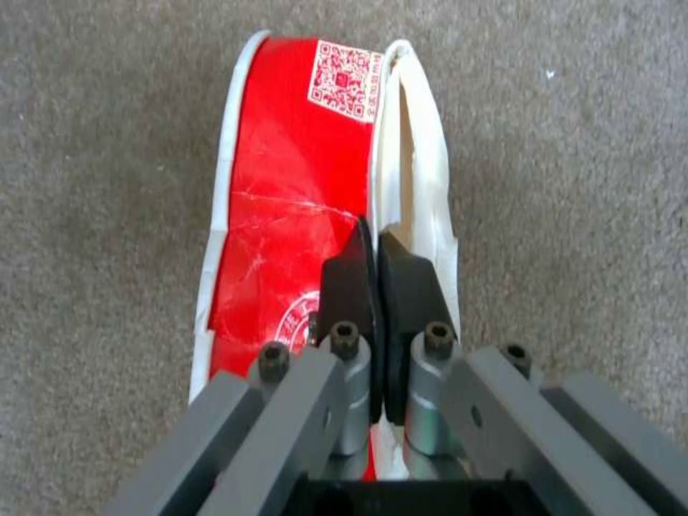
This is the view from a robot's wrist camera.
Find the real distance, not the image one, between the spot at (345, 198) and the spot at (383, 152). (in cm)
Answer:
2.0 cm
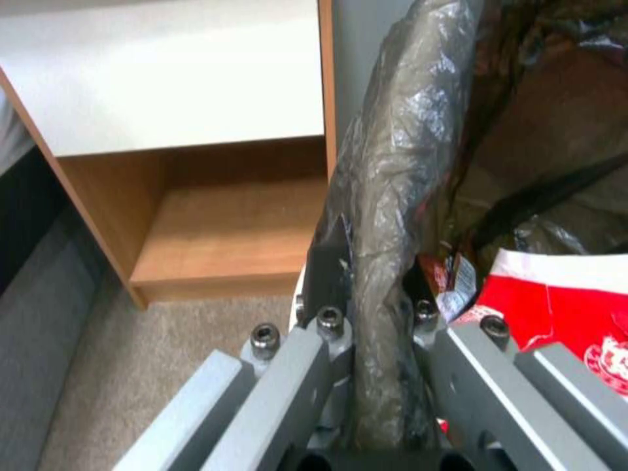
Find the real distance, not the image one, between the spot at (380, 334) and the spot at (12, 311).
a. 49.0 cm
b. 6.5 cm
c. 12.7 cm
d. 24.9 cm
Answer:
a
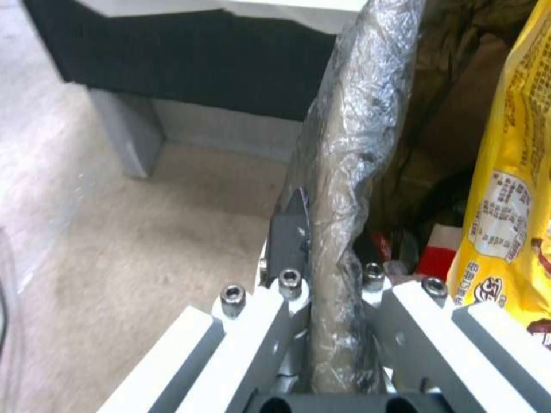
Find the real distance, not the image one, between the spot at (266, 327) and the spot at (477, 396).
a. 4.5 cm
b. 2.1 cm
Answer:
a
